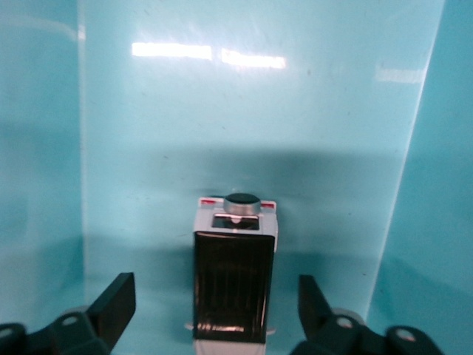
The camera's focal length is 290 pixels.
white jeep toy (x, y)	(233, 285)
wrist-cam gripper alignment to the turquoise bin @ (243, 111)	0.014 meters to the right, 0.100 meters up.
